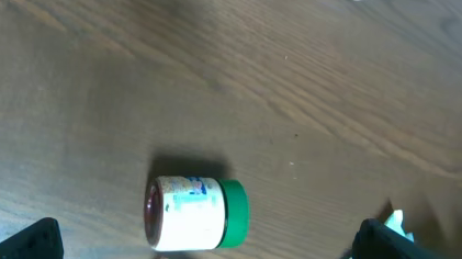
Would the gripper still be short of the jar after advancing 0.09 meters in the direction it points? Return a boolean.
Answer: True
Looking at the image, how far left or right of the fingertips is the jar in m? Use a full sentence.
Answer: Measured left/right from the fingertips, the jar sits 0.007 meters to the left.
